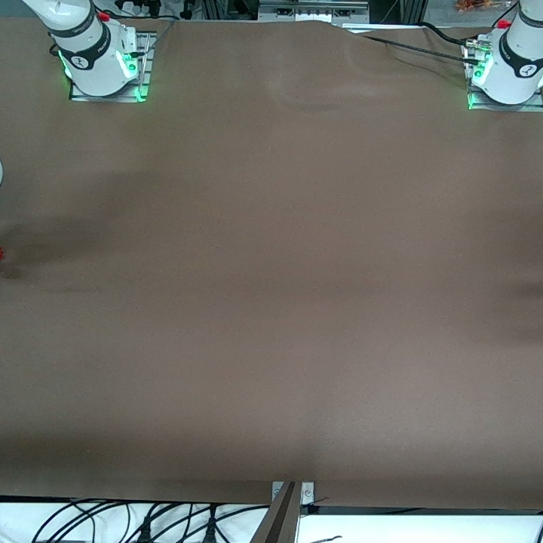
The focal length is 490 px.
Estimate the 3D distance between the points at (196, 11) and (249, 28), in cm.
101.6
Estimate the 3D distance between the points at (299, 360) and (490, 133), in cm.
72.6
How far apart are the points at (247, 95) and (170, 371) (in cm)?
70.2
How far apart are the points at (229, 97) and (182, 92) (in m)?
0.122
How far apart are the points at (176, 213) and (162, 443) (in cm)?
51.0
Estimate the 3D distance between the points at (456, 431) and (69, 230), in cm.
96.3
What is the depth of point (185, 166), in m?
1.192
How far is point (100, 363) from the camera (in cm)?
104.1
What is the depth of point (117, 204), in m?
1.167
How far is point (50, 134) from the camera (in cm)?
121.9
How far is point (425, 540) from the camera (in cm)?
94.2
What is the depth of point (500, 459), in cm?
98.0
